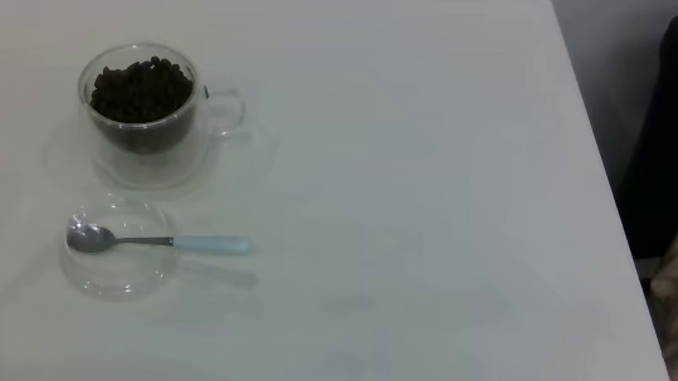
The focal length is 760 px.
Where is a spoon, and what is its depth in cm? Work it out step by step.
Location: (84, 237)
Edge pixels: (67, 237), (249, 241)
Apparent size = sqrt((249 - 67)^2 + (241 - 237)^2) = 182 px
Actual size ≈ 13.4 cm
Depth = focal length * actual size / apparent size = 760 * 13.4 / 182 = 56.0 cm
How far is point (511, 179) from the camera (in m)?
0.607
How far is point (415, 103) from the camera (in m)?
0.652
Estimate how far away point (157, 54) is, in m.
0.582
